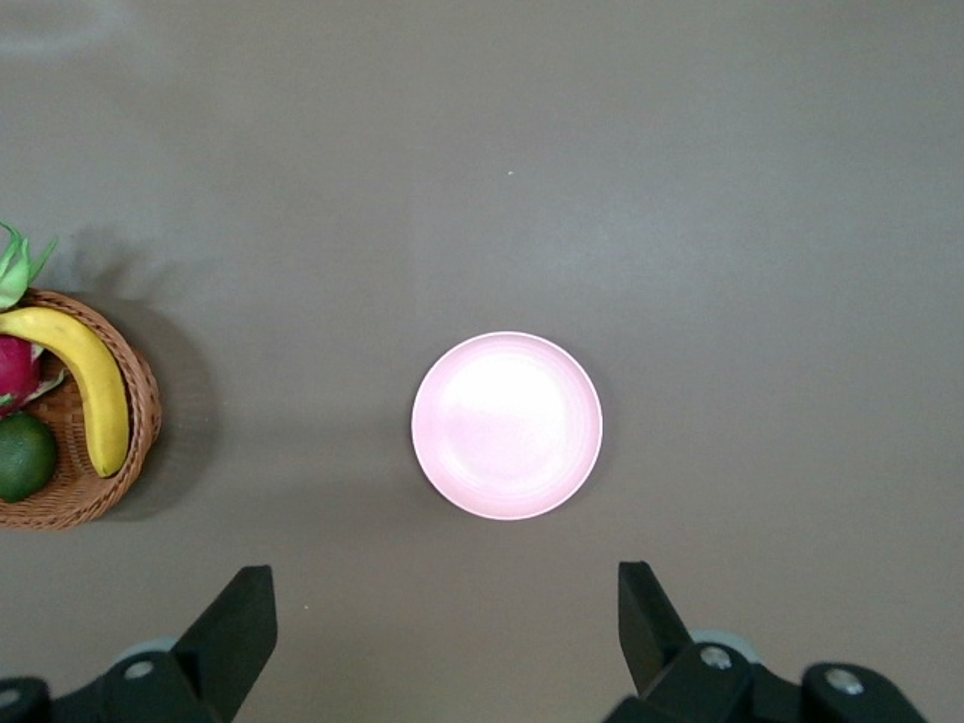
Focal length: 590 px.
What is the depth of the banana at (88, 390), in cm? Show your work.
Physical size ≈ 16.1 cm
Edge pixels: (31, 307), (127, 446)
Apparent size = √((127 - 31)² + (446 - 307)²) = 169 px
Depth = focal length · physical size / apparent size = 590 · 16.1 / 169 = 56.2 cm
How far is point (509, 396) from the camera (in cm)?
61.6
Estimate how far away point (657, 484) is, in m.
0.624
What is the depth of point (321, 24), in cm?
60.4
